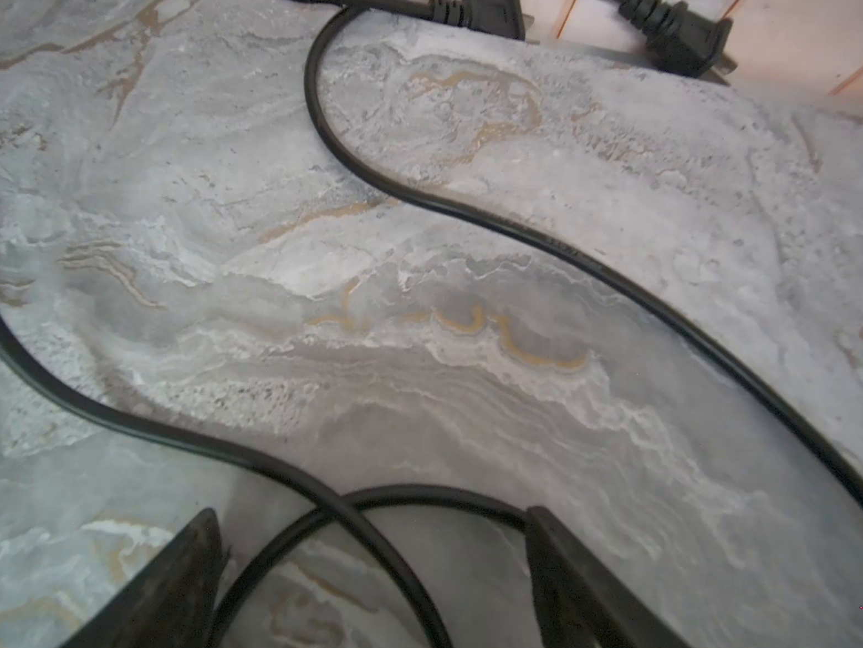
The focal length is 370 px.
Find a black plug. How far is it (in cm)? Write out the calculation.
Location: (488, 14)
Edge pixels: (433, 15), (521, 15)
Size in pixels = 521 − 433 = 88 px
True size ≈ 4.0 cm
Depth = focal length × true size ÷ size in pixels = 370 × 4.0 ÷ 88 = 16.8 cm
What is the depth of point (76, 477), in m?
0.105
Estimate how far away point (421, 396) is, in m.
0.114
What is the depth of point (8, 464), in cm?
10.5
